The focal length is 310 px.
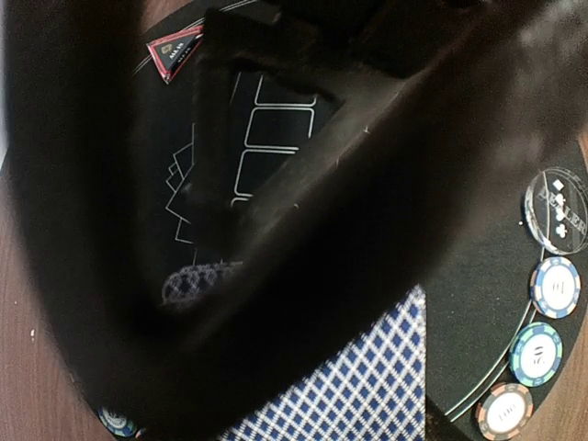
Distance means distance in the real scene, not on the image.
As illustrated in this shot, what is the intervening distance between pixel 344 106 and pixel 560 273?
18.1cm

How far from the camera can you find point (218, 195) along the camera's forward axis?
0.09 m

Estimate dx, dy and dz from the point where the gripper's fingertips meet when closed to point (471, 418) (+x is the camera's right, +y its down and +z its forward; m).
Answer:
(0.105, 0.065, 0.056)

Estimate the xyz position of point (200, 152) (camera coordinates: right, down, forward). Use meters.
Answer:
(-0.029, -0.022, 0.084)

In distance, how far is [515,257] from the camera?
16.5cm

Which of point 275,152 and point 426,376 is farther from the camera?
point 275,152

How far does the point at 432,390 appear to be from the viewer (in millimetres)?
158

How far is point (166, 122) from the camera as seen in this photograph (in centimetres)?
22.8

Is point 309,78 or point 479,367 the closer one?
point 309,78

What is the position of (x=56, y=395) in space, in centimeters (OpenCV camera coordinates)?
(-23.3, 15.7, 20.0)

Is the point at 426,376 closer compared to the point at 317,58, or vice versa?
the point at 317,58

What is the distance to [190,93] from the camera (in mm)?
229

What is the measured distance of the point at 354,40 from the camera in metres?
0.08

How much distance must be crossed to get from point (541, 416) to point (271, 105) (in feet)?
0.97

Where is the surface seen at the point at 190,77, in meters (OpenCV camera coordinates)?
(-0.097, -0.132, 0.234)

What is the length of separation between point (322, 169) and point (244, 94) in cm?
16.8

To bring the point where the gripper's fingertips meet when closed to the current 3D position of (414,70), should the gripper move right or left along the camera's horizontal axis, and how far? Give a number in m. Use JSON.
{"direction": "right", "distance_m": 0.032}

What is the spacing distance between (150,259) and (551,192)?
0.29m

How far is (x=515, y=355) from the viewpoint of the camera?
0.15m

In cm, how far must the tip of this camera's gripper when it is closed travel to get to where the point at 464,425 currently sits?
13.4

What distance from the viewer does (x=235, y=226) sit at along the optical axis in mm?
89

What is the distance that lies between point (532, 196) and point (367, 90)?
0.519 ft

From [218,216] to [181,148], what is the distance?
0.524 ft

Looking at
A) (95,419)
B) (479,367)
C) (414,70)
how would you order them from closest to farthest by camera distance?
(414,70) → (479,367) → (95,419)

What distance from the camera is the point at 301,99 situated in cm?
21.1

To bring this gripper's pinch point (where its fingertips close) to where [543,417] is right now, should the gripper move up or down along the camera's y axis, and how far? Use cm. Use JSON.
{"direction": "down", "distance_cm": 7.5}

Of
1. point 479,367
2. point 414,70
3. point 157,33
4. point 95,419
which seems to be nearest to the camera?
point 414,70
